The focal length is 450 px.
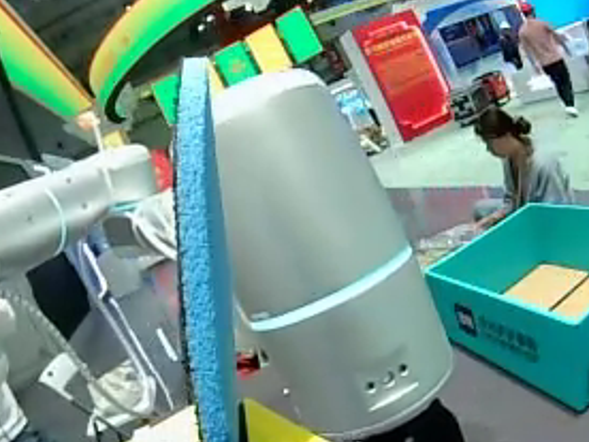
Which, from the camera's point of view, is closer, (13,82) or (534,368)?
(534,368)

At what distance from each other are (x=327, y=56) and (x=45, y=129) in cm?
544.5

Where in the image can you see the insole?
[197, 240]

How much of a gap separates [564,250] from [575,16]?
6.764 m

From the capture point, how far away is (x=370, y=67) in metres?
7.709

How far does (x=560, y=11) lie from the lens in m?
5.688

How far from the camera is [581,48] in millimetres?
5279

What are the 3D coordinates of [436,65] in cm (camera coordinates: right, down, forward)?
(262.2, -279.0, 758.4)

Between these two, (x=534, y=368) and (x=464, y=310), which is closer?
(x=534, y=368)

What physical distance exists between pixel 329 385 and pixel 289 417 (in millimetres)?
625

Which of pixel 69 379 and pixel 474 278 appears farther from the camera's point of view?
pixel 69 379

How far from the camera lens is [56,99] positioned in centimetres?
718.6

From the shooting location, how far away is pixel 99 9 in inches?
277.35

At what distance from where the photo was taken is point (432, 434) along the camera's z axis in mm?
236

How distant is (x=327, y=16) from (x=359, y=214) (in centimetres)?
889.8

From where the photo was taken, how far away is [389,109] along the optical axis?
7.814 metres

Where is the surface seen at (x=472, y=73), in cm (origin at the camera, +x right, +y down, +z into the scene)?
(333.9, -268.7, 759.4)

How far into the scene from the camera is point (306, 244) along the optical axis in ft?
0.668
